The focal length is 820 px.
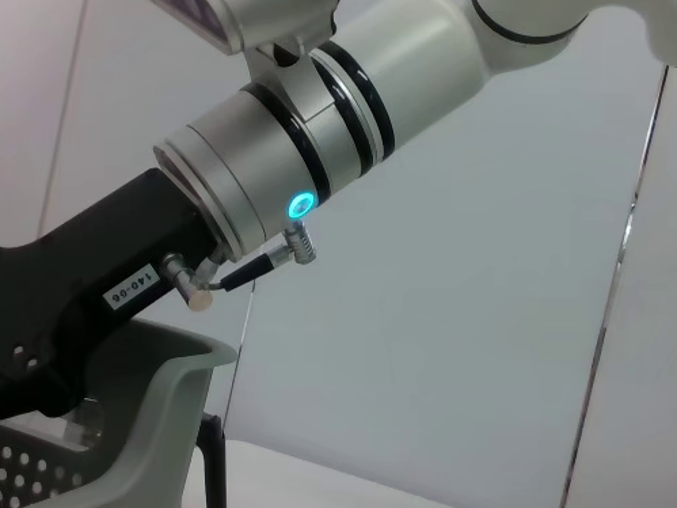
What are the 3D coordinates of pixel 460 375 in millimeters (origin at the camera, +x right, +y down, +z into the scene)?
(129, 128, 865)

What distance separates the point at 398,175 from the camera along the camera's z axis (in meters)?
0.901

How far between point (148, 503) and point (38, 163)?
1.177ft

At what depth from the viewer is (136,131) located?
2.248 feet

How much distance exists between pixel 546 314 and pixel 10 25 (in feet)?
1.823

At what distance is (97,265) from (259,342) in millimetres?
634

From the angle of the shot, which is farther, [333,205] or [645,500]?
[333,205]

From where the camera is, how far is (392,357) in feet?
2.920

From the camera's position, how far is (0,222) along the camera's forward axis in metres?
0.557

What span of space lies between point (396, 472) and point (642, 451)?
251mm

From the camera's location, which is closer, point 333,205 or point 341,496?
point 341,496

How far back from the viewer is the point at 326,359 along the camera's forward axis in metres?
0.915

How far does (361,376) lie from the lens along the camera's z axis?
0.900m

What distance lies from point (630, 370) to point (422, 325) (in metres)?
0.213

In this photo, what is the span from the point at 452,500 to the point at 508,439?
3.48 inches

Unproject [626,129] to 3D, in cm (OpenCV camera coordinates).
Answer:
(28.7, -12.4, 82.8)

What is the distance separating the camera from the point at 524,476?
0.836 m

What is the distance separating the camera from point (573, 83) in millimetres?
848

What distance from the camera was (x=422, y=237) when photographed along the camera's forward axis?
88.8 centimetres

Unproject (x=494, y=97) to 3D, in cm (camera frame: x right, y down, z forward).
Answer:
(16.4, -16.5, 87.4)
